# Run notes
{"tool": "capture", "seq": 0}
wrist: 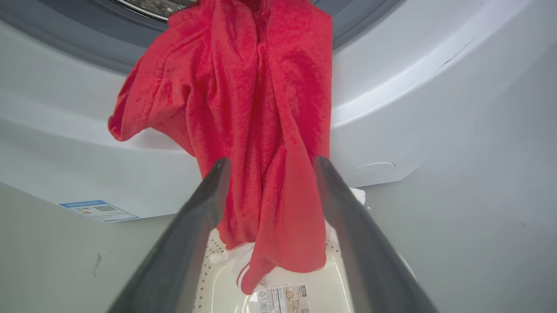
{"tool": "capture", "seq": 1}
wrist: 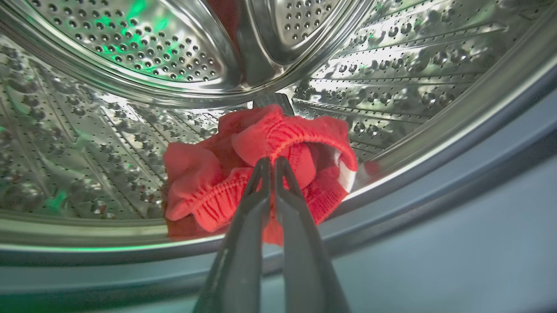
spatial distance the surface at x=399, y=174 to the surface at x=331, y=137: 6.3 centimetres.
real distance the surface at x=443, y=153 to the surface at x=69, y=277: 22.6 centimetres.
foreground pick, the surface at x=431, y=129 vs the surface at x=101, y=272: The surface at x=101, y=272.
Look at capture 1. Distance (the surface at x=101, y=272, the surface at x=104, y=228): 2.7 centimetres.
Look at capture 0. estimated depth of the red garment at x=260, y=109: 18.7 centimetres.
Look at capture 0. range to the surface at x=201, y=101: 17.9 centimetres.
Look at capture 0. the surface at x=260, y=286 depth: 37.4 centimetres.
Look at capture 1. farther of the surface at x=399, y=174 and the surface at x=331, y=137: The surface at x=399, y=174.
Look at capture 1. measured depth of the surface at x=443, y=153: 13.2 centimetres.
